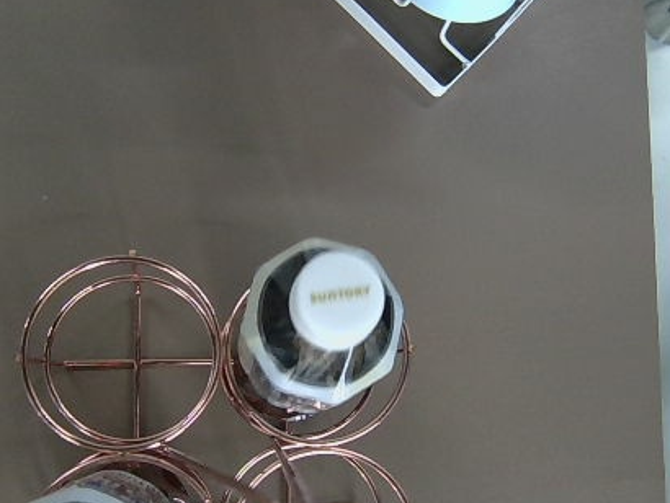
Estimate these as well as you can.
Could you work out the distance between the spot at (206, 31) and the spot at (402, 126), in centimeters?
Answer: ~13.8 cm.
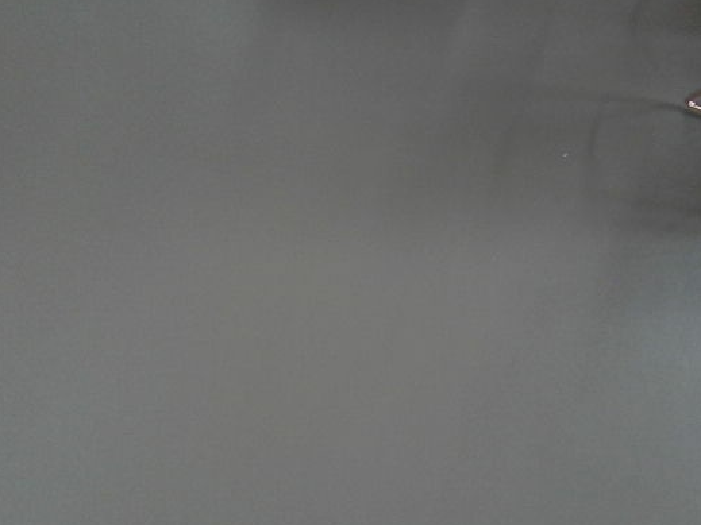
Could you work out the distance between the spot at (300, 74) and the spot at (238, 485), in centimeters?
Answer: ~24.1 cm.
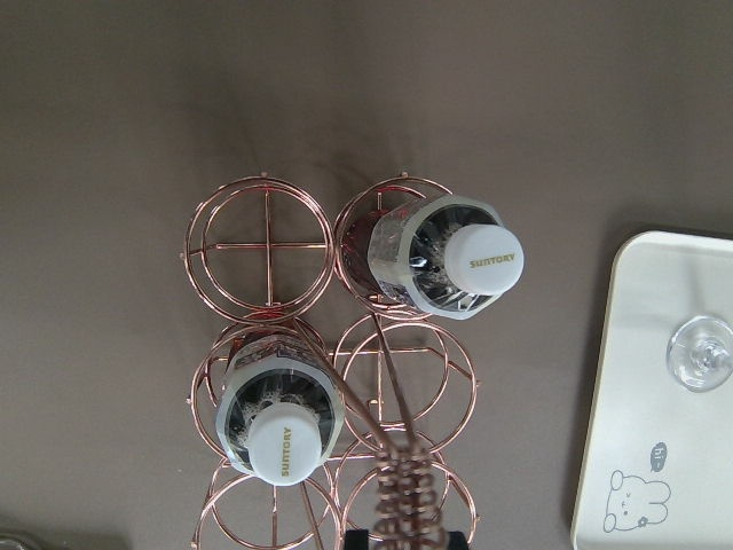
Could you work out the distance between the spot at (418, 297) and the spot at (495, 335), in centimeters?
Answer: ~21.2 cm.
